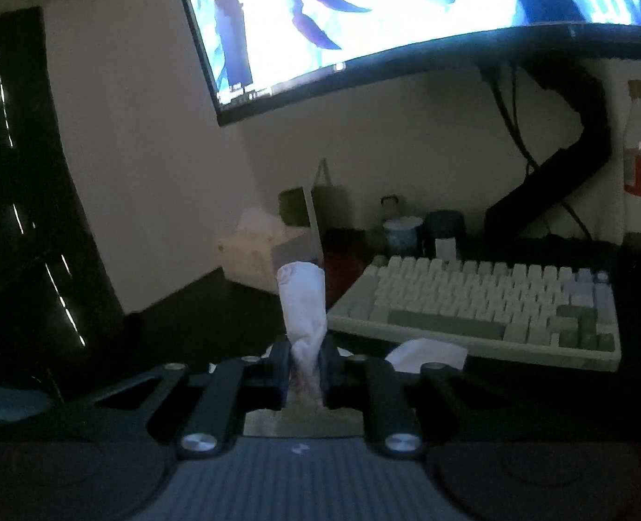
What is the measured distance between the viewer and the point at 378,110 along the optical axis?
1.917 ft

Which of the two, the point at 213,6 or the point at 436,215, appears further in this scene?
the point at 436,215

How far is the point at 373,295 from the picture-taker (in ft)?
1.325

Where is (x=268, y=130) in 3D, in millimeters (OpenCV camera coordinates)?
(-116, -292, 743)

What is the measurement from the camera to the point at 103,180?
98.8 cm

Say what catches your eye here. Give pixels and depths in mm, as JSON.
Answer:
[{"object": "desk", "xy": [210, 314], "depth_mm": 489}]

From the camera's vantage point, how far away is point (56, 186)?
96.7 centimetres

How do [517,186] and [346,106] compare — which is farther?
[346,106]

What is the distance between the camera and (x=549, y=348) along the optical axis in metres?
0.253

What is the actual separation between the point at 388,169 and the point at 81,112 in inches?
40.23

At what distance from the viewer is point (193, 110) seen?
0.797 meters

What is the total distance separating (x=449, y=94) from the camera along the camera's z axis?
496mm

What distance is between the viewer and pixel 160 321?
49.5 cm

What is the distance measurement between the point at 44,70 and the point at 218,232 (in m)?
0.956

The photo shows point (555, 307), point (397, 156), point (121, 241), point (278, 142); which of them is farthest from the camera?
point (121, 241)

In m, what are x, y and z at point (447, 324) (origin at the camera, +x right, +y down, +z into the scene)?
(0.126, 0.063, 0.324)

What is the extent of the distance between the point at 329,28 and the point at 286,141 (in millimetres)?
443

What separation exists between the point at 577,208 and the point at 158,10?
1.066 metres
